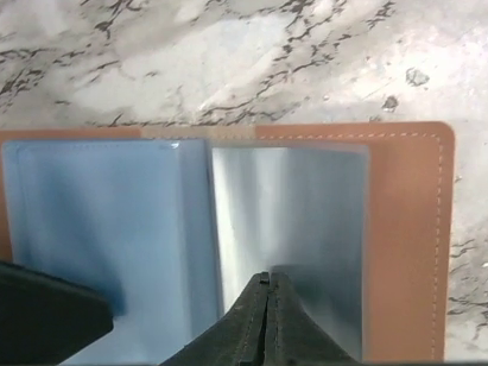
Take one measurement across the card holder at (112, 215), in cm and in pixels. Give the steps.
Physical span ≈ 7.1 cm
Edges: (14, 258), (213, 240)
Apparent span = sqrt((213 - 14)^2 + (258 - 240)^2) = 200 px
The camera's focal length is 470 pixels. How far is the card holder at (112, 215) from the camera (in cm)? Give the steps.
Depth = focal length * physical span / apparent span = 470 * 7.1 / 200 = 16.7 cm
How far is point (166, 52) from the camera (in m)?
0.153
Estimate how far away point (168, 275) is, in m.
0.157
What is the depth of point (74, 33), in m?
0.154
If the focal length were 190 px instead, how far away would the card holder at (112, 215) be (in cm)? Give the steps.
Depth = focal length * physical span / apparent span = 190 * 7.1 / 200 = 6.7 cm
